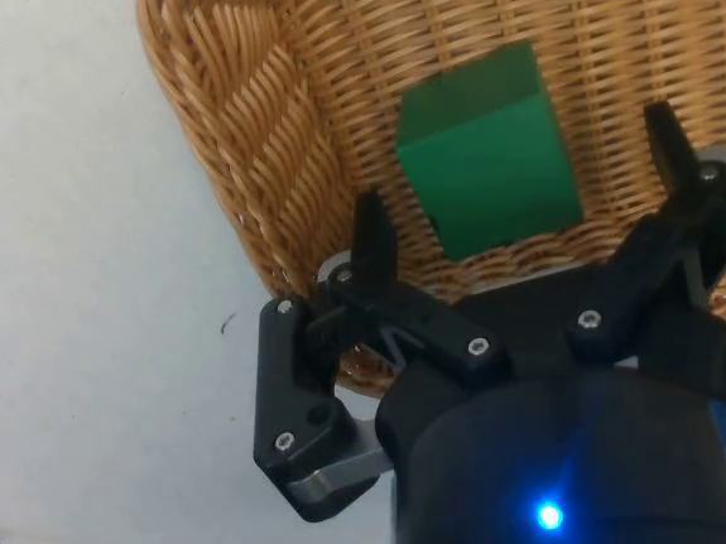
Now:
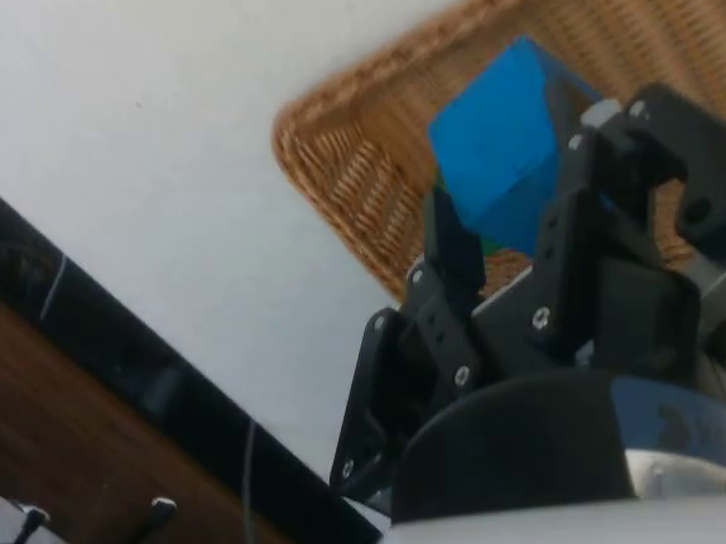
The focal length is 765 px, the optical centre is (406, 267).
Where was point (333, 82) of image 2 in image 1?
out of view
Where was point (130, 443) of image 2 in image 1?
out of view
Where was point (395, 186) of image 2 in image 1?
[309, 132]
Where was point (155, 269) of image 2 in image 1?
out of view
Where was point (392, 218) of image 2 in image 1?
[298, 182]
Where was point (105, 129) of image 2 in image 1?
out of view
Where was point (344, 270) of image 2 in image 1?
[164, 264]
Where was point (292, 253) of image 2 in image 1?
[81, 223]
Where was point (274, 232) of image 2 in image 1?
[58, 184]
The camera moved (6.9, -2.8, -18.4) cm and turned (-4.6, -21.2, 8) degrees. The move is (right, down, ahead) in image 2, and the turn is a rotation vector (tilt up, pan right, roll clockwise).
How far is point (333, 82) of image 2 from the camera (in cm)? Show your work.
Same point in image 1: out of view, so can't triangulate
Depth by eye ~ 38.2 cm
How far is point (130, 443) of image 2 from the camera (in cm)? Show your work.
Same point in image 1: out of view, so can't triangulate
Depth by eye ~ 88.3 cm
